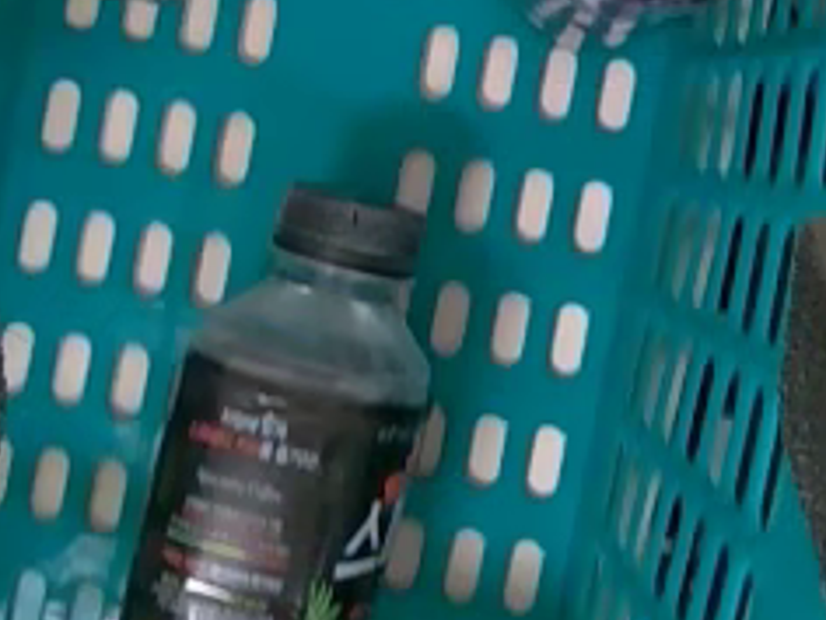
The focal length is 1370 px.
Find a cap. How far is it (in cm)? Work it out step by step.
Position in the image: (337, 229)
Endpoints: (280, 214), (419, 250)
Size in the image = sqrt((419 - 280)^2 + (250 - 214)^2) = 144 px
Actual size ≈ 3.8 cm
Depth = focal length * actual size / size in the image = 1370 * 3.8 / 144 = 36.2 cm
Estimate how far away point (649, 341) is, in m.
0.37
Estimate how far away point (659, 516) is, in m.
0.33
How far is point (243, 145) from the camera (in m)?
0.41
